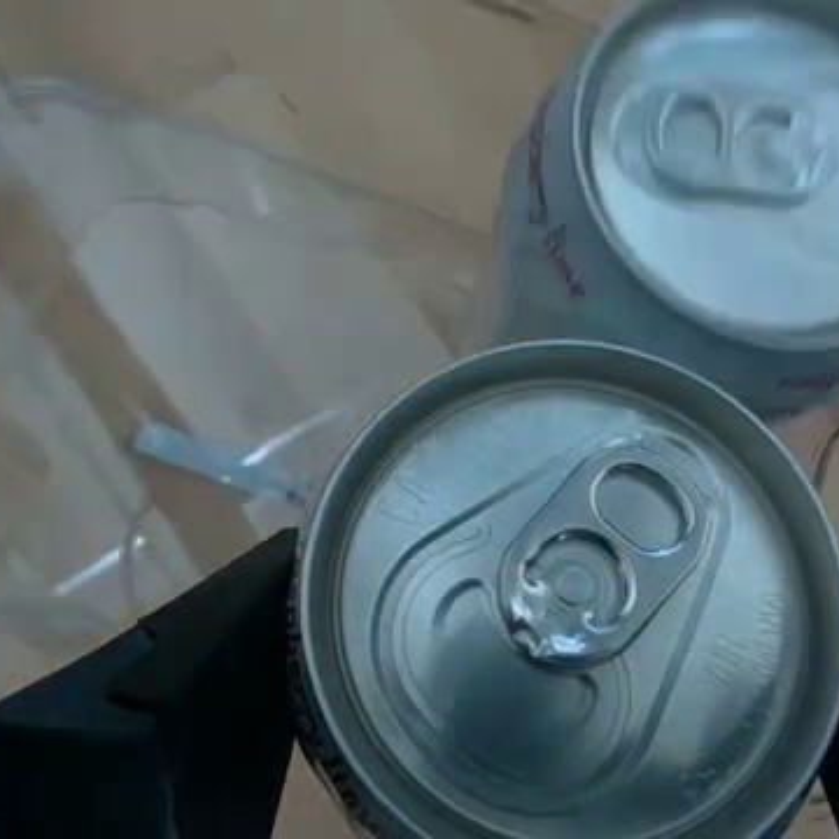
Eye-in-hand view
Relative to the hand, does the silver-white can located at (742, 187) fall on the left or right? right
What's the approach-axis offset to the silver-white can located at (742, 187) from the fingertips? 2.1 centimetres
